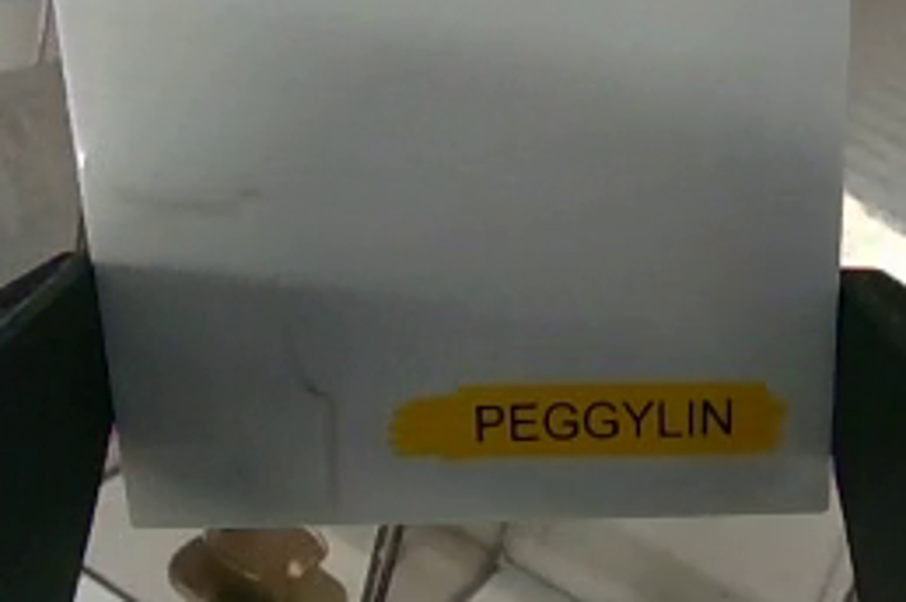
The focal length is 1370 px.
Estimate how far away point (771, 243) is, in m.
0.13
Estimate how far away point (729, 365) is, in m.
0.13
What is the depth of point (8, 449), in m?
0.11
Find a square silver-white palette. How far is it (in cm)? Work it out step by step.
Pixel: (446, 148)
Opposite edges: (83, 168), (842, 148)
Apparent size = sqrt((842 - 83)^2 + (168 - 148)^2) = 759 px
True size ≈ 7.0 cm
Depth = focal length * true size / apparent size = 1370 * 7.0 / 759 = 12.6 cm
